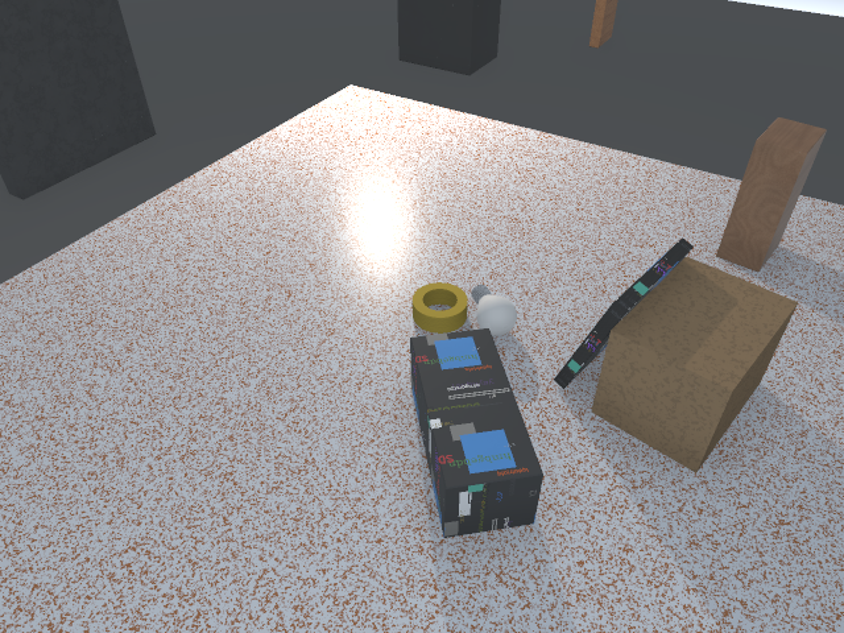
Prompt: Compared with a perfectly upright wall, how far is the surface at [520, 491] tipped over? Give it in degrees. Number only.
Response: 0

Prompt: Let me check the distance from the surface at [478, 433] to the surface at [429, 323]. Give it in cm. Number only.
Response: 17.5

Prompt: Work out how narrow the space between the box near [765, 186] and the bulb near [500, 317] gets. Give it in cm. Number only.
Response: 24.8

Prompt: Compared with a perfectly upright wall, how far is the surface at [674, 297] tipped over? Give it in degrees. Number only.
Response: 90

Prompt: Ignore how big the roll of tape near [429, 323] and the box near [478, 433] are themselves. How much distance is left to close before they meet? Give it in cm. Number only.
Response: 6.2

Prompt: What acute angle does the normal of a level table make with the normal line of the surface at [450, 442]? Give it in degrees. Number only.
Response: 0

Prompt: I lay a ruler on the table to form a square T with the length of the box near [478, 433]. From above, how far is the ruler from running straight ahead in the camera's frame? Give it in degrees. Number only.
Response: 80

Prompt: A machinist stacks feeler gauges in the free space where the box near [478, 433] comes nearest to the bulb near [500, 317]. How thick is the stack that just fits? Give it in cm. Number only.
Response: 4.4

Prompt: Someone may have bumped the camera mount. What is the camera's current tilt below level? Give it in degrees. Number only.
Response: 41

